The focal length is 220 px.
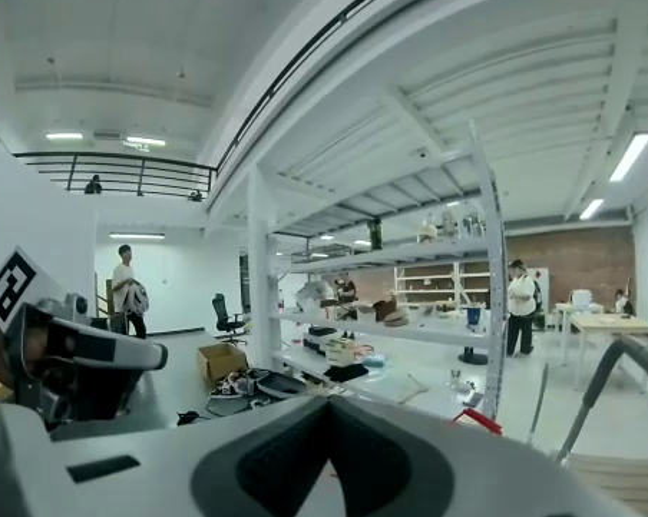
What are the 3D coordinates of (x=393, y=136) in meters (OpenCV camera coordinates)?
(0.766, -1.393, 2.279)

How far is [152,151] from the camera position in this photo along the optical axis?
623.0 centimetres

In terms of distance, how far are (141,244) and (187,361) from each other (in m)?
3.681

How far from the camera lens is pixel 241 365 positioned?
6.665 feet

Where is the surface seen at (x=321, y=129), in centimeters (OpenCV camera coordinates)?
(-2.7, -137.0, 217.9)

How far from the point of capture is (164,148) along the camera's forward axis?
6.409 meters

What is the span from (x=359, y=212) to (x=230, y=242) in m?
5.130

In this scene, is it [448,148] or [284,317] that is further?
[448,148]

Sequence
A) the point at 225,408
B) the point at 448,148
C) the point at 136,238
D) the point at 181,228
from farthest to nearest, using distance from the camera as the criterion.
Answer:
the point at 181,228 → the point at 136,238 → the point at 448,148 → the point at 225,408

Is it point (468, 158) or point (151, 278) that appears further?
point (151, 278)

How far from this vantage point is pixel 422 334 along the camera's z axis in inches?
37.63

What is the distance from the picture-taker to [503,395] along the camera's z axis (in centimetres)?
168.8

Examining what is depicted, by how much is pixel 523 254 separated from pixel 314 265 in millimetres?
5353

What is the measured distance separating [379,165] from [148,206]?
4416 millimetres

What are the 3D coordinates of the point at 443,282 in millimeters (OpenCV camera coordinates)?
(3216, 584, 5334)

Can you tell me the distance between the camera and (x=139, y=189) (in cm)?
366.3

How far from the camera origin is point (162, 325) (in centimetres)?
455.2

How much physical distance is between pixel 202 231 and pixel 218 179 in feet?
9.024

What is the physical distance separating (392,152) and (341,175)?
87.3cm

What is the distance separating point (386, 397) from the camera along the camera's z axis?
1.046m

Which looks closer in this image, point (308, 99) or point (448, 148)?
point (308, 99)

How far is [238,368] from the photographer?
77.91 inches

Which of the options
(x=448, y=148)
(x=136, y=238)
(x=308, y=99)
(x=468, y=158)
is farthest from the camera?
(x=136, y=238)
